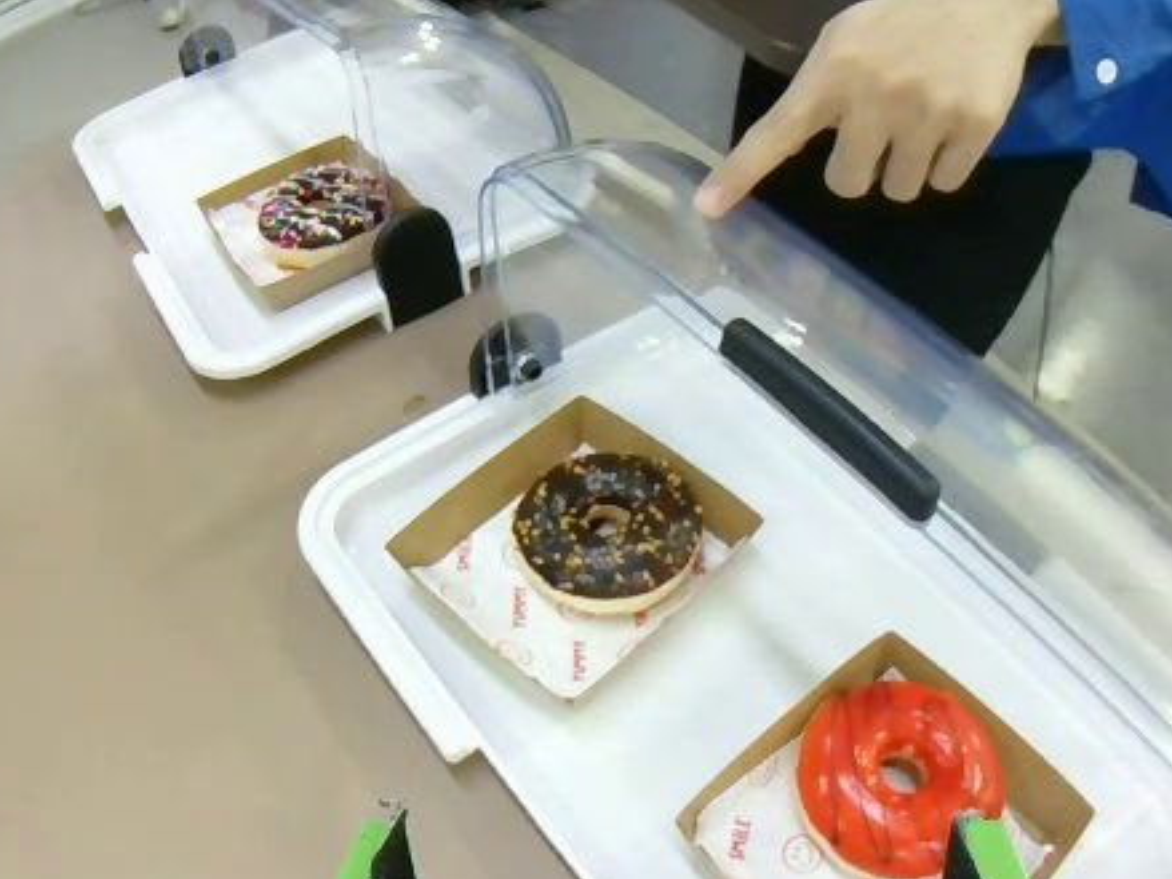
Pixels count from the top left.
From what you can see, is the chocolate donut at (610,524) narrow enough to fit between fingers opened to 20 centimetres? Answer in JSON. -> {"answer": true}
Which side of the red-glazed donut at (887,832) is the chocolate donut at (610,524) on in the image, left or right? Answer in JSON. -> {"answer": "left"}
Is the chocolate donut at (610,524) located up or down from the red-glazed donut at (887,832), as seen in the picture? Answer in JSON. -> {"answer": "up"}
